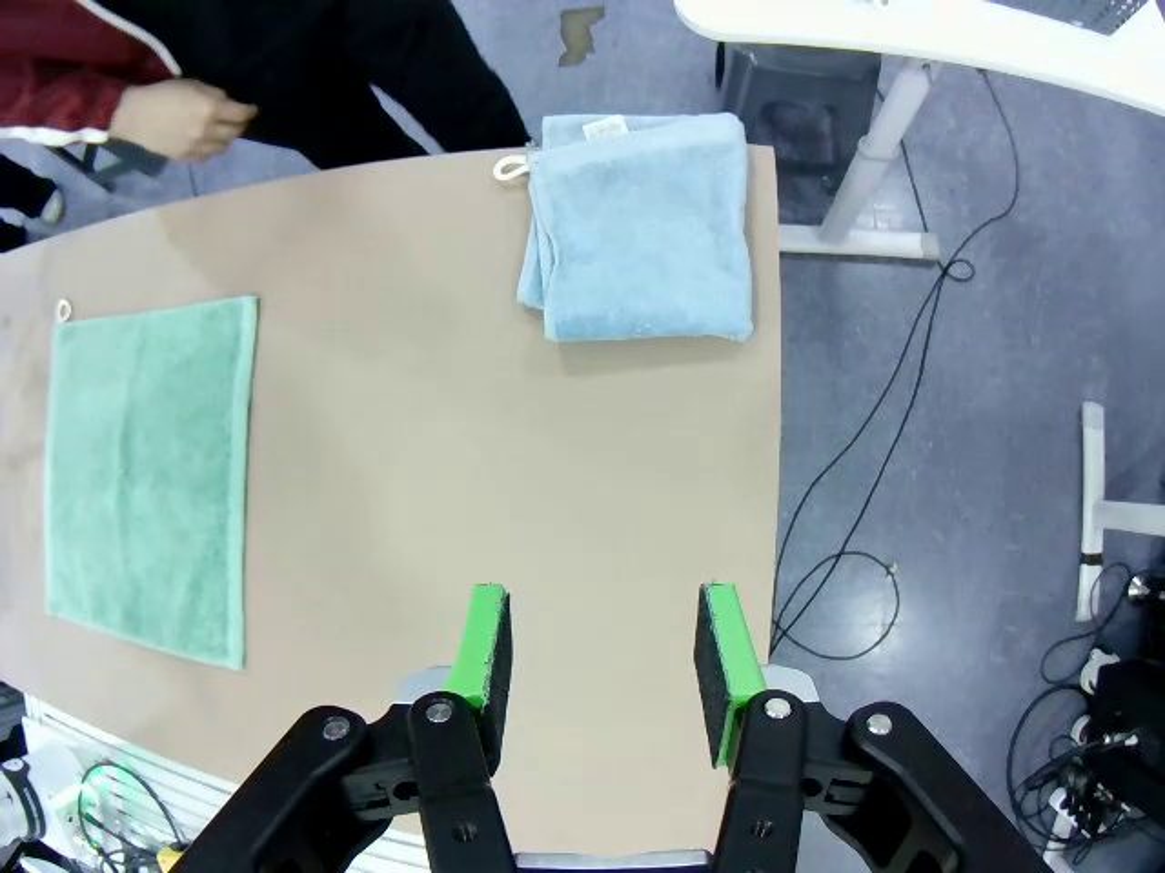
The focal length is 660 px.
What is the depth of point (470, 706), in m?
0.110
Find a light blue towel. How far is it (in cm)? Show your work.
Location: (641, 230)
Edge pixels: (530, 227), (745, 227)
Span in the image = 745 - 530 = 215 px
Real span ≈ 16.6 cm
Depth = focal length · real span / span in the image = 660 · 16.6 / 215 = 51.0 cm
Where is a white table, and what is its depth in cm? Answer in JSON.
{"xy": [945, 28], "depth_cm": 46.4}
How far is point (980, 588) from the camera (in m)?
1.244
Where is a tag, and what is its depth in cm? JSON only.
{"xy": [608, 126], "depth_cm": 48.3}
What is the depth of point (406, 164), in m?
0.533
